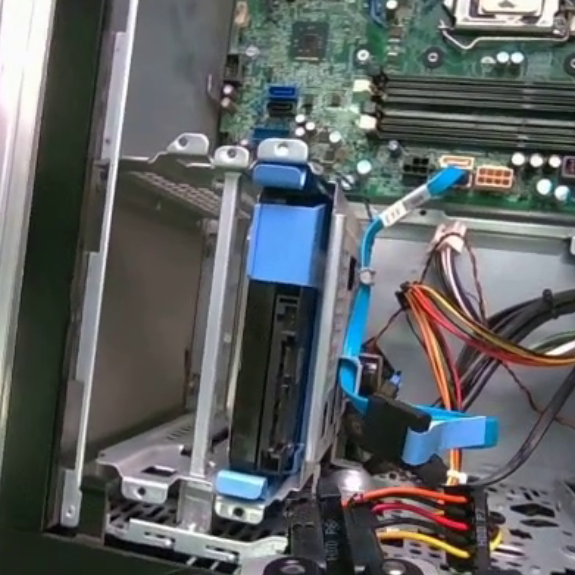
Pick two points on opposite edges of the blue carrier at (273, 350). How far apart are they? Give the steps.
Physical size ≈ 11.2 cm
Edge pixels: (256, 499), (295, 163)
Size in pixels = √((295 − 256)² + (499 − 163)²) = 338 px
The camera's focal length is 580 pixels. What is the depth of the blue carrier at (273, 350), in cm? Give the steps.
Distance = focal length × physical size ÷ size in pixels = 580 × 11.2 ÷ 338 = 19.2 cm
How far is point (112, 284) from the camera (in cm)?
25.1
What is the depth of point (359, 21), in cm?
33.8
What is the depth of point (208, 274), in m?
0.366
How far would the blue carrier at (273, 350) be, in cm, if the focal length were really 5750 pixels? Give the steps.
Distance = focal length × physical size ÷ size in pixels = 5750 × 11.2 ÷ 338 = 190.5 cm
